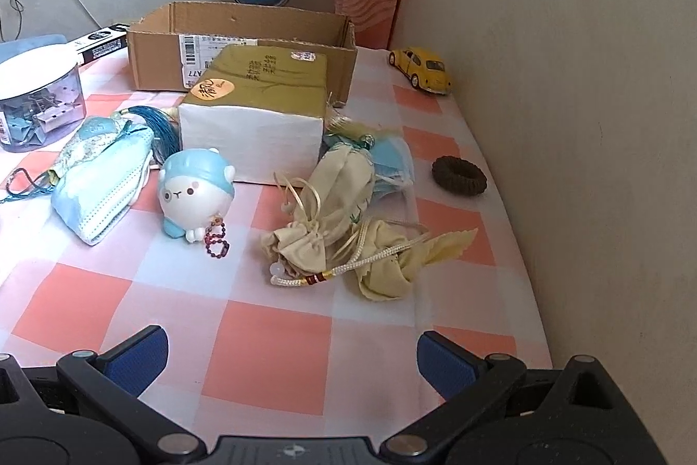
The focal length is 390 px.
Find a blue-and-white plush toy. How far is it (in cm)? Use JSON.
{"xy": [195, 179], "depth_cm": 20.7}
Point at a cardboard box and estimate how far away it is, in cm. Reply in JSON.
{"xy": [172, 46], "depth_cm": 32.5}
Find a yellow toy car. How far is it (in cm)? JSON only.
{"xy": [427, 74], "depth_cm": 42.1}
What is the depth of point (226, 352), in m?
0.180
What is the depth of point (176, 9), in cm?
41.2
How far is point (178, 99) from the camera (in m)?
0.358
